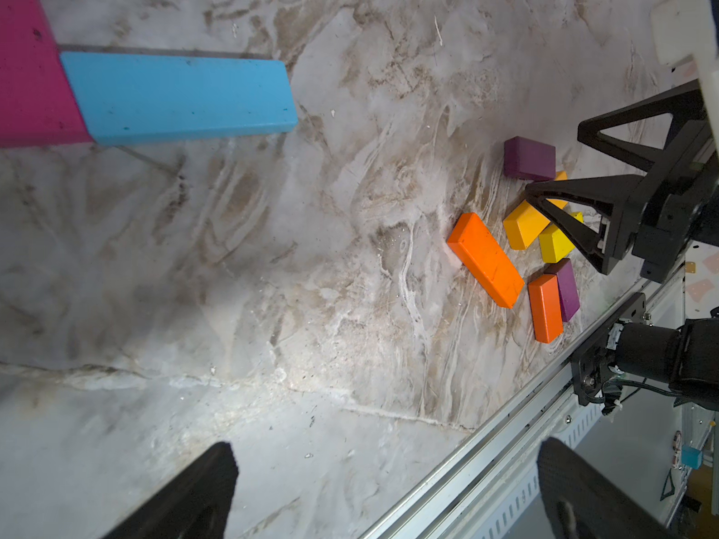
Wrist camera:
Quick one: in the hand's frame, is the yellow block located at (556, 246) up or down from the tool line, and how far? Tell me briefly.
Go 0.020 m down.
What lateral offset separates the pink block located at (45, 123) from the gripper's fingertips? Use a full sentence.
Centering the tool tip on the pink block located at (45, 123) calls for a sideways translation of 0.128 m left.
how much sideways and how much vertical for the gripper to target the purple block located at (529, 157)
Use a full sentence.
To face the purple block located at (529, 157) head-on, the hand should translate 0.127 m right and 0.058 m up.
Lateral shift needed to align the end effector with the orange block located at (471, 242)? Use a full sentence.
Centering the tool tip on the orange block located at (471, 242) calls for a sideways translation of 0.067 m right.
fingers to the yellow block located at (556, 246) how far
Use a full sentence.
Right now, the yellow block located at (556, 246) is 0.283 m from the gripper tips.
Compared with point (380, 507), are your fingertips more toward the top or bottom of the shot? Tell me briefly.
The fingertips are nearer the top of the shot than point (380, 507).
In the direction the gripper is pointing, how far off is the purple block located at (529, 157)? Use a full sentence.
Ignoring sideways offset, the purple block located at (529, 157) is ahead of the fingertips along the gripper's axis by 0.225 m.
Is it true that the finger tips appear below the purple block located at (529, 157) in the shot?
Yes.
